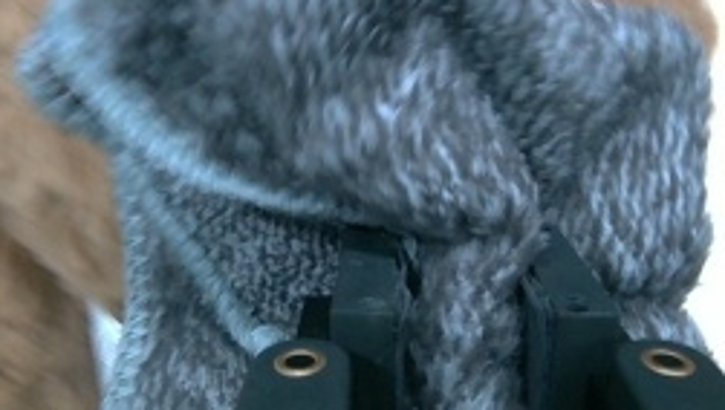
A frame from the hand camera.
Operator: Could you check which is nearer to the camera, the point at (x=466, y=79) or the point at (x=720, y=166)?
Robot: the point at (x=466, y=79)
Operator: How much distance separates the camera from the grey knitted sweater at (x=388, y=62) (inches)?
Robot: ~3.5 in
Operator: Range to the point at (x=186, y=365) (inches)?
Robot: ~4.1 in
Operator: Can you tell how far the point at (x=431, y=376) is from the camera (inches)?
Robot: ~3.3 in
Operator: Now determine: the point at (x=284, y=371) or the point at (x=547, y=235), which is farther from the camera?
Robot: the point at (x=547, y=235)
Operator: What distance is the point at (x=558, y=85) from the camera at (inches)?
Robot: ~3.6 in
